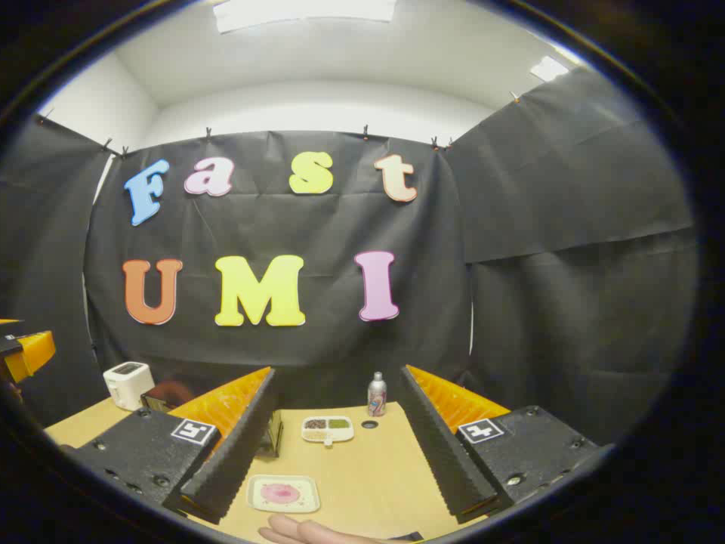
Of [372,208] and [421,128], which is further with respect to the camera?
[421,128]

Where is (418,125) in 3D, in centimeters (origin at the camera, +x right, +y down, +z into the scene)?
(40.7, -109.3, 130.1)

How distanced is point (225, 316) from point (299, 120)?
1200 mm

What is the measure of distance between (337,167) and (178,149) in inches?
33.41

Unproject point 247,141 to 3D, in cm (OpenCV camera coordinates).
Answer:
(-54.4, -74.5, 94.4)

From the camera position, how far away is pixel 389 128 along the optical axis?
1.222 metres

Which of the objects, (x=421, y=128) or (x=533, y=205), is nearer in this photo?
(x=533, y=205)

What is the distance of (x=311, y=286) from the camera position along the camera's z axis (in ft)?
3.255

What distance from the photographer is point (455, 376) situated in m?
1.074

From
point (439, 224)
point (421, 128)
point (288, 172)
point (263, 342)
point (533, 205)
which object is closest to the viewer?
point (533, 205)

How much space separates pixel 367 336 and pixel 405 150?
111.2 centimetres

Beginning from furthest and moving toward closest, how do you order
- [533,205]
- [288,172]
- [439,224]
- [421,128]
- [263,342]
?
[421,128] > [439,224] > [288,172] > [263,342] > [533,205]

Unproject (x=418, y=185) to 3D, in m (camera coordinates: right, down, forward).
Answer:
(0.300, -0.503, 1.165)

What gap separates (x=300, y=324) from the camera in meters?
0.954

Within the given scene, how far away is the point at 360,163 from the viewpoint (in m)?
1.118

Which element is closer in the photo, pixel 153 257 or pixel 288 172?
pixel 153 257

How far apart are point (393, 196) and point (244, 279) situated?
0.802m

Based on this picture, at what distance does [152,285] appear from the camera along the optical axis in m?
0.745

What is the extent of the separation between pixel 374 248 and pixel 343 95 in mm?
1275

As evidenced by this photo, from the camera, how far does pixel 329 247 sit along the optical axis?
1.025 metres

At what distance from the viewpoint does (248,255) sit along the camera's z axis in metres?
0.916

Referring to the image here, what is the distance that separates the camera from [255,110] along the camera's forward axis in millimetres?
1021

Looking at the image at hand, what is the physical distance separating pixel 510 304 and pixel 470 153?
84.0 cm
